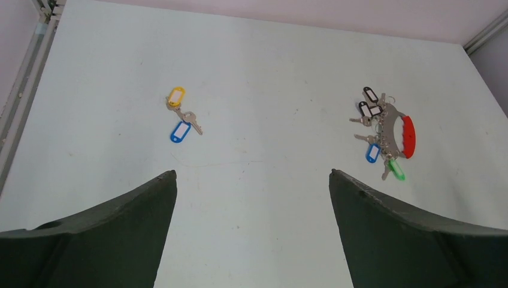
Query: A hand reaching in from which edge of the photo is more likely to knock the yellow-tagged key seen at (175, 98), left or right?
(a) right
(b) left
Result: (b) left
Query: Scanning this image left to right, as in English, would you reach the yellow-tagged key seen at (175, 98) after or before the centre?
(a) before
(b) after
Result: (a) before
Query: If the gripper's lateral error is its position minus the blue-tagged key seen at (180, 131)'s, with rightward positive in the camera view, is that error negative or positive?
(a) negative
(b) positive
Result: (b) positive
